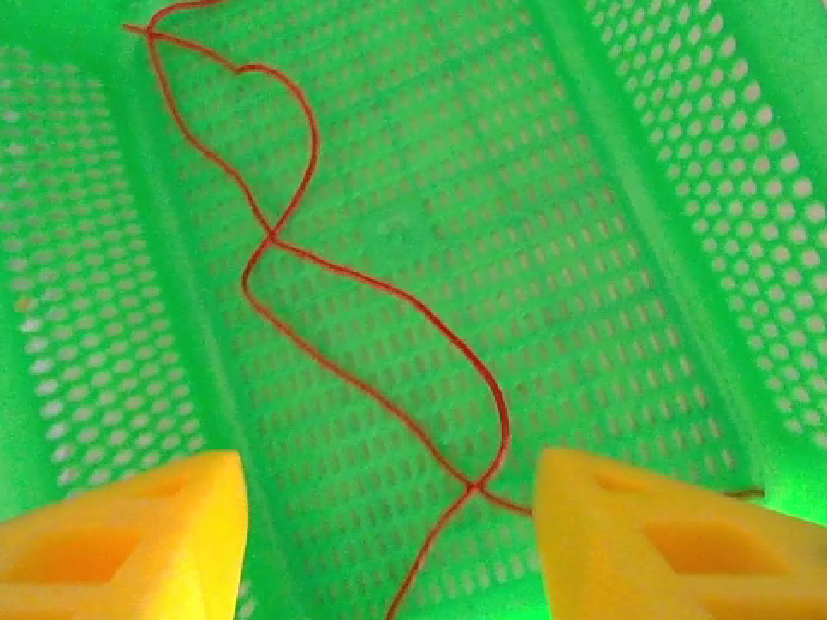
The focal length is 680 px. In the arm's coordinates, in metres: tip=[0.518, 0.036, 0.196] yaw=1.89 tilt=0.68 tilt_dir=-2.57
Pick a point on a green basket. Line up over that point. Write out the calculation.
Green basket: at (612, 143)
Where the gripper would land: (476, 406)
Error right in the image ≈ 0.057 m
Error up in the image ≈ 0.100 m
Image right, in the arm's axes = (cos(yaw), sin(yaw)) = (cos(1.89), sin(1.89)) = (-0.314, 0.949)
Image up, in the arm's axes = (-sin(yaw), cos(yaw)) = (-0.949, -0.314)
Move = error right × image right + error up × image up = 0.057 × (-0.314, 0.949) + 0.100 × (-0.949, -0.314) = (-0.113, 0.023) m
Target = tip + move = (0.518, 0.036) + (-0.113, 0.023) = (0.405, 0.059) m
Distance to move = √((-0.113)² + 0.023²) = 0.115 m
Already lined up (within 0.02 m)? 0.115 ≥ 0.02, so no
